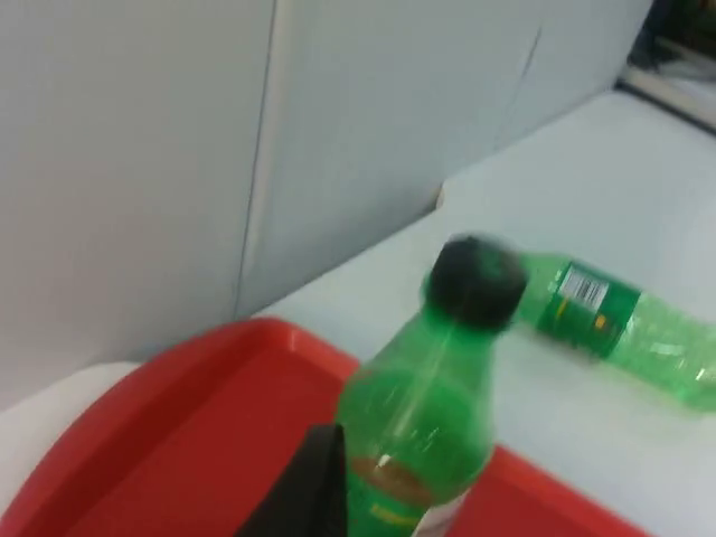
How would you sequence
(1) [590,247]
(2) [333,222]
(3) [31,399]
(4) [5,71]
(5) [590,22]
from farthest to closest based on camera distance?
(5) [590,22], (1) [590,247], (2) [333,222], (3) [31,399], (4) [5,71]

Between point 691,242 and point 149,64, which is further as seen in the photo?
point 691,242

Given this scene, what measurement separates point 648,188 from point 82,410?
70.1 cm

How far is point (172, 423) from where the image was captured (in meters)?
0.422

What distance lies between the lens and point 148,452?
0.406m

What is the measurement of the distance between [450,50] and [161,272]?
1.035 ft

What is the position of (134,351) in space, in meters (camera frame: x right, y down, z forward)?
(-0.159, 0.050, 0.481)

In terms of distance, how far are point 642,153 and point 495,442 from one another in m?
0.599

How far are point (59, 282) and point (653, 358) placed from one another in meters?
0.427

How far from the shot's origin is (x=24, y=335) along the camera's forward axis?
15.13 inches

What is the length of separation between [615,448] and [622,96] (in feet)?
2.419

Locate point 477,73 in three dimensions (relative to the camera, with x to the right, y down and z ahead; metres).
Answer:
(0.111, -0.200, 0.664)

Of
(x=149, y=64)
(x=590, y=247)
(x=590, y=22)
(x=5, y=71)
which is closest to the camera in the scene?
(x=5, y=71)

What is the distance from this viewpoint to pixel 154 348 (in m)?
0.497

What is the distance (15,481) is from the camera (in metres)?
0.371

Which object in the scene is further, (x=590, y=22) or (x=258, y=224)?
(x=590, y=22)

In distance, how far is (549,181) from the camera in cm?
80.4

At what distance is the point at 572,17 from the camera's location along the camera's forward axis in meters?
0.775

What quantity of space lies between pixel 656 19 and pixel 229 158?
0.978 m

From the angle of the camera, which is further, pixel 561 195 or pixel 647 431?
pixel 561 195

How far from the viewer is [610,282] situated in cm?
55.5

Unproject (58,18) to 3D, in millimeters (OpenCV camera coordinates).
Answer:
(-125, -108, 285)

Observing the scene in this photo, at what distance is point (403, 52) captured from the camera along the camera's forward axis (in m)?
0.528
